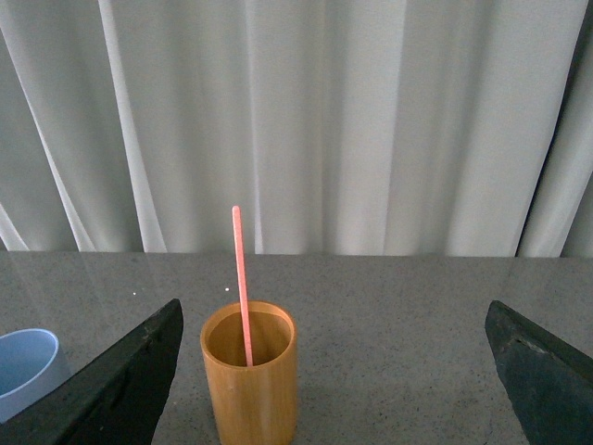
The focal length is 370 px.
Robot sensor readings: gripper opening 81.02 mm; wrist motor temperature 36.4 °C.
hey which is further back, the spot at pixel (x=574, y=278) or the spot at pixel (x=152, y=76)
the spot at pixel (x=574, y=278)
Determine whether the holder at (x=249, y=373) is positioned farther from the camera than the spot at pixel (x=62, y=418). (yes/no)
yes
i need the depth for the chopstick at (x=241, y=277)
approximately 33.4 cm
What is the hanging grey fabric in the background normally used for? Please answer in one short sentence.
A curtain is normally used to block light or to screen off an area.
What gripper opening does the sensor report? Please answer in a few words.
81.02 mm
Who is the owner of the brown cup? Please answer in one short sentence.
The owner of the brown cup cannot be determined from the photo.
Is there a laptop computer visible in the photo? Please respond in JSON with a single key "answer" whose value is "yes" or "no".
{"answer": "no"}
